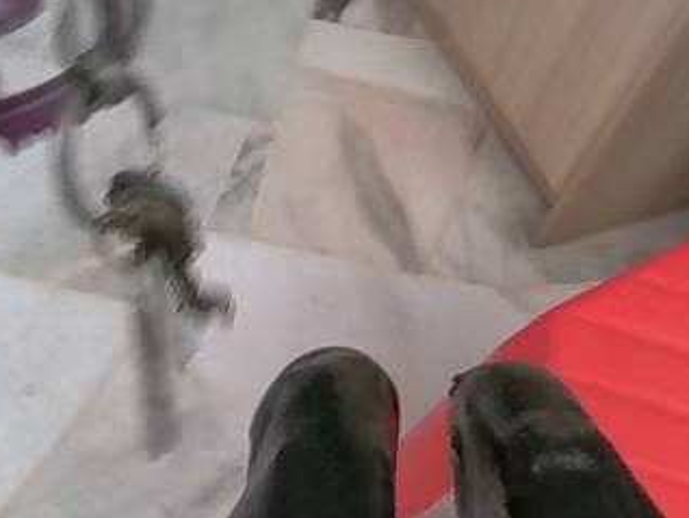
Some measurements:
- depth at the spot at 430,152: 123 cm
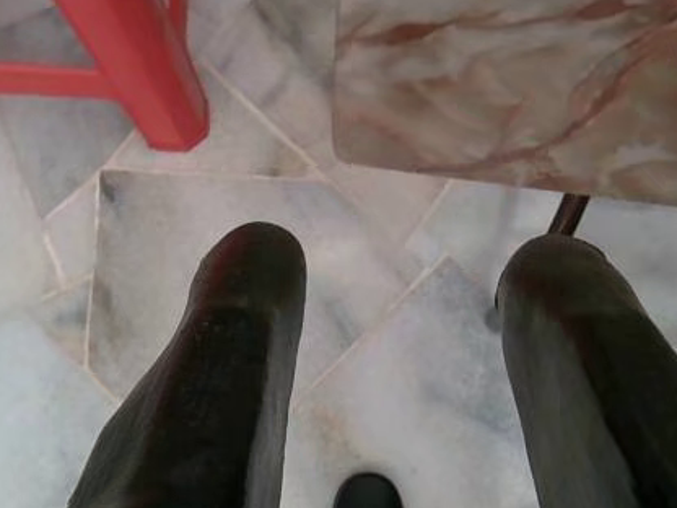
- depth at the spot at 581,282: 9 cm
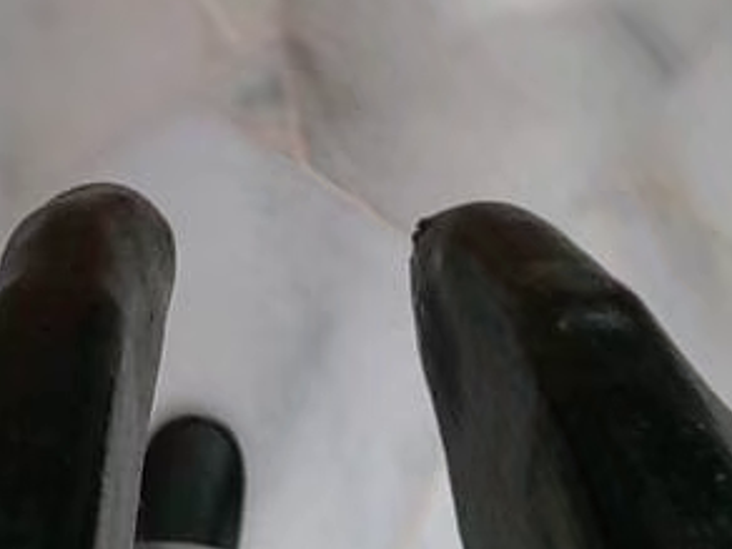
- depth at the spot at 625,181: 71 cm
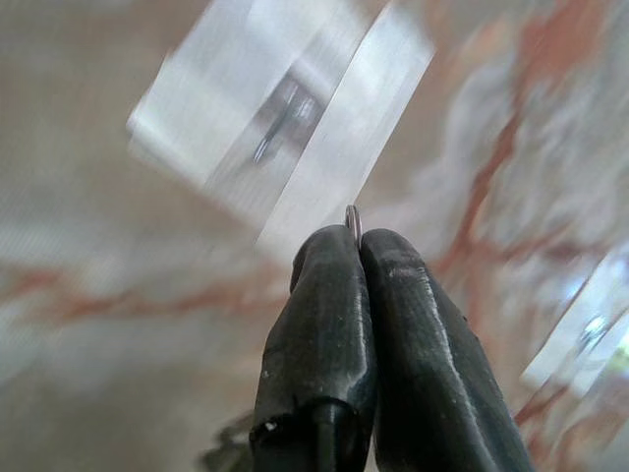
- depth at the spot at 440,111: 21 cm
